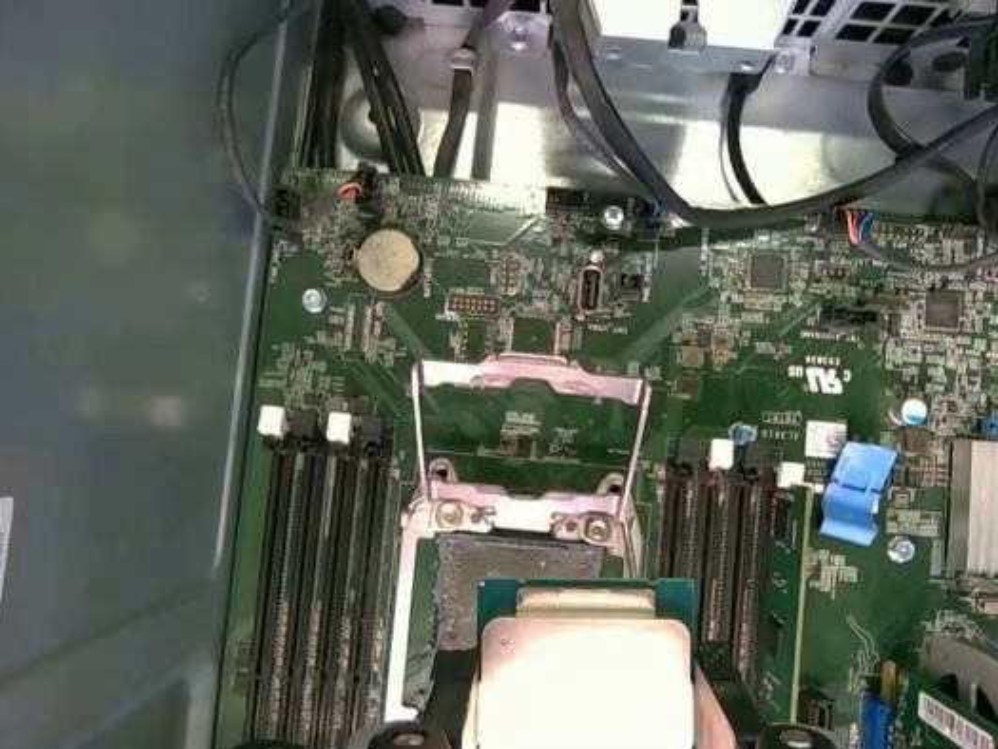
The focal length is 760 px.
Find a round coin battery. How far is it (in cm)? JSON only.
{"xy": [388, 259], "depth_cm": 24.0}
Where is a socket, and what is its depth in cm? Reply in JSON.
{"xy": [510, 557], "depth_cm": 23.5}
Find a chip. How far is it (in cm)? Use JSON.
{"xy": [575, 710], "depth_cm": 14.5}
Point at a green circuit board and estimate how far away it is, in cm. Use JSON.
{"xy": [793, 346], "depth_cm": 24.4}
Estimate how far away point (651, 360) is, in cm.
24.4
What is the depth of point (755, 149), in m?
0.262
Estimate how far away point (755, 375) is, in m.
0.243
